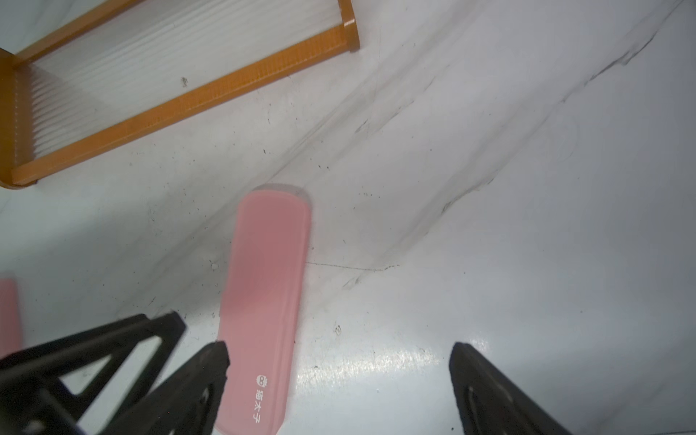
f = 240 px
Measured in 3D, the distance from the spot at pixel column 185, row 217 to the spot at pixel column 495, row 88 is three hundred thirty-six millimetres.
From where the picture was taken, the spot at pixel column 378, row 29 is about two hundred forty-six millimetres away.
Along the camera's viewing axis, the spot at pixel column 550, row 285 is one hundred ninety-two millimetres out.
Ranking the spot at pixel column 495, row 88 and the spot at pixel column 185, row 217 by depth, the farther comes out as the spot at pixel column 185, row 217.
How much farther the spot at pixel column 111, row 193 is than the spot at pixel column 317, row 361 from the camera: eighty millimetres.
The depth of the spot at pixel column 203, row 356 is eighty-two millimetres.
